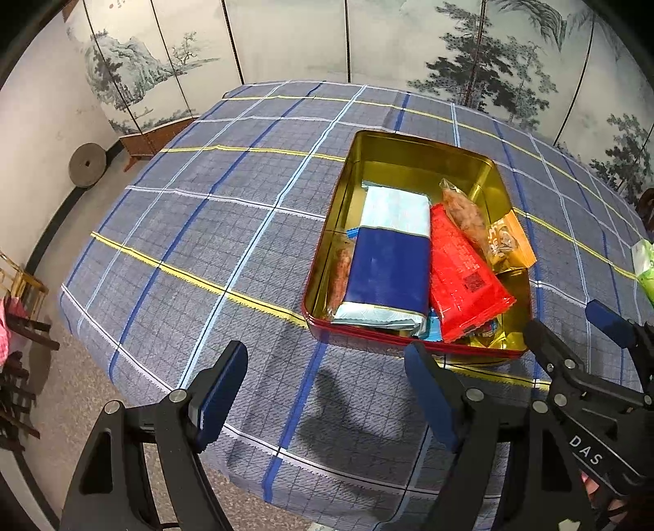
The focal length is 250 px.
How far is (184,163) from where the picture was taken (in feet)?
1.131

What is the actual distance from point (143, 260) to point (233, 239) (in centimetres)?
13.0

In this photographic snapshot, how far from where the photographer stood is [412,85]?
29.14 inches

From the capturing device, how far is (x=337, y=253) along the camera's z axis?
217 mm

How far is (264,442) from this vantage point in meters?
0.160

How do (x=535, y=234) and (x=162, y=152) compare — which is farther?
(x=162, y=152)

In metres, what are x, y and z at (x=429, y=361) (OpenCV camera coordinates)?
(0.042, 0.034, 0.091)

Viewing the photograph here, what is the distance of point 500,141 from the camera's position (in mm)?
342

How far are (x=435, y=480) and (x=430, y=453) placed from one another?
26mm

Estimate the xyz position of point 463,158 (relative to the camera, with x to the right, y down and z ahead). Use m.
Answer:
(0.168, -0.146, 0.250)

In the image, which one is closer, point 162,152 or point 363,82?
point 162,152

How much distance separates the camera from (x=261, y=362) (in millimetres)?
190

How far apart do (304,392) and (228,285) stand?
0.401ft

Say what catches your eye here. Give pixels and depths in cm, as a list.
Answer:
- snack-filled gold tin (412,151): 26.9 cm

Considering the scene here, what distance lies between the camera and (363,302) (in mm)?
149

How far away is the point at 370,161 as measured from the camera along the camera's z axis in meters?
0.297

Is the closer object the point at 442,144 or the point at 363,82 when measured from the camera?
the point at 442,144

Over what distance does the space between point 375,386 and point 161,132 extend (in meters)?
1.903
